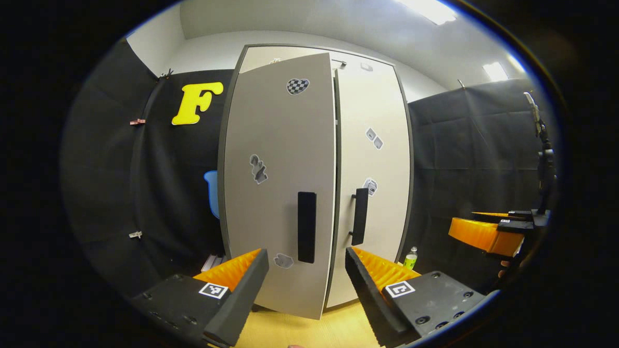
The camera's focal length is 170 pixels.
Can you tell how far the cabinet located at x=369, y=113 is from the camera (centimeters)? 36.6 centimetres
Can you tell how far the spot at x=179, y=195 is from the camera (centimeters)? 70.3 centimetres
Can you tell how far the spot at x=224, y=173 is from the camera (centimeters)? 39.7 centimetres
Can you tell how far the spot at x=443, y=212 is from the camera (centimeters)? 89.8 centimetres
